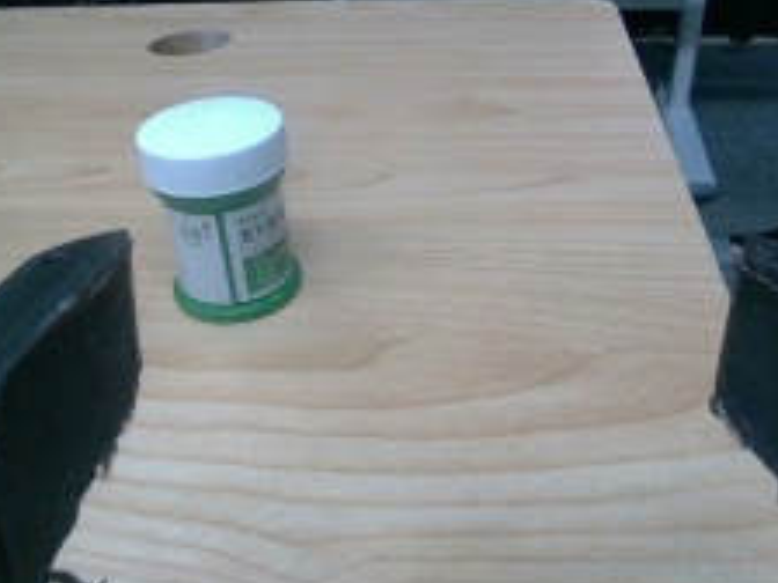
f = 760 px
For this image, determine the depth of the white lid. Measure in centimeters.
19.4 cm from the camera.
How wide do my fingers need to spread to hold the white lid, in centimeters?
About 3.7 cm, judging by the image.
